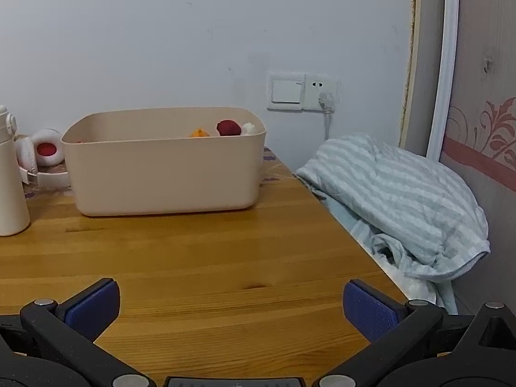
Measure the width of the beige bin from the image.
I'd put it at 265 mm.
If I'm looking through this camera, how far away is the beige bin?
The beige bin sits about 434 mm away.
